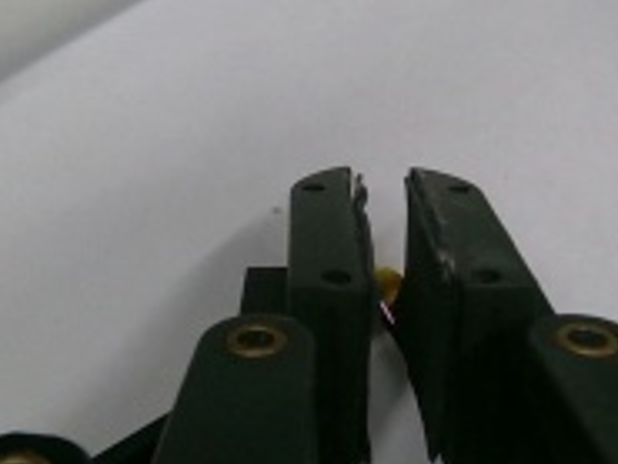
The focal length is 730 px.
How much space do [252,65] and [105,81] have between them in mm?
26

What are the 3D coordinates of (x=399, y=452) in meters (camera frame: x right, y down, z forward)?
(0.012, 0.030, 0.098)

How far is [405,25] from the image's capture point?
0.463 feet

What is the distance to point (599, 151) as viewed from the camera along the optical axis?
0.133 metres

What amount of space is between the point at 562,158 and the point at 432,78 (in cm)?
2.8

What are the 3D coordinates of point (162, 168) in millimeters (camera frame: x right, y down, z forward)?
(-24, -10, 119)

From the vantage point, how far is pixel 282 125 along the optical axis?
0.414 ft

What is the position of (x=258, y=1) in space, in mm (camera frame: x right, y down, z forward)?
(-9, -44, 139)

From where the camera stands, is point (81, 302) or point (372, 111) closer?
point (81, 302)

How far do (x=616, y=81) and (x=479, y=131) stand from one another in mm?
34

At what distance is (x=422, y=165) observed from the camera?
0.126 metres

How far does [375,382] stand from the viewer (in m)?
0.099

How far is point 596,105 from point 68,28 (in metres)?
0.099

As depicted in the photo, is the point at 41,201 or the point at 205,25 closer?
the point at 41,201

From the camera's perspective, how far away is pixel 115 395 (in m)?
0.102

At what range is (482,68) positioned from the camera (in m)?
0.139

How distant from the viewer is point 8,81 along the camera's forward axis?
0.123 m

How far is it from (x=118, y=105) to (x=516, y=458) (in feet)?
0.291

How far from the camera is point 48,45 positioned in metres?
0.128

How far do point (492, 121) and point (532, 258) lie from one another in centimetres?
2.8

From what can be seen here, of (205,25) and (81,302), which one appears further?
(205,25)
